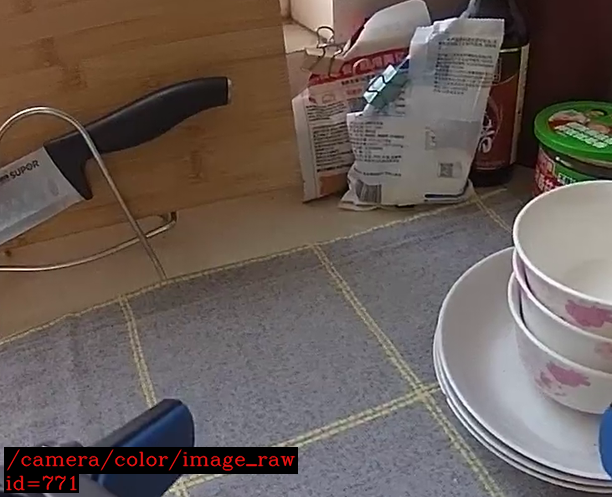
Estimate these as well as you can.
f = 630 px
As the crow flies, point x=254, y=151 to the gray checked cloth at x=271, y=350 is 5 inches.
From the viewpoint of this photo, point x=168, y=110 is 16 inches away.
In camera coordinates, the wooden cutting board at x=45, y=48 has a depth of 15 inches.
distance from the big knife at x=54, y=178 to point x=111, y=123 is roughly 2 inches
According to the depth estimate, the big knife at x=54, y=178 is 16 inches from the camera.
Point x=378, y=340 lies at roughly 15 inches from the camera.
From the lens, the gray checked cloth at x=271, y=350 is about 15 inches away.
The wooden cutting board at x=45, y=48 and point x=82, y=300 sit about 7 inches from each other.
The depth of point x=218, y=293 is 17 inches.
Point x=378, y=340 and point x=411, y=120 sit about 7 inches from each other.
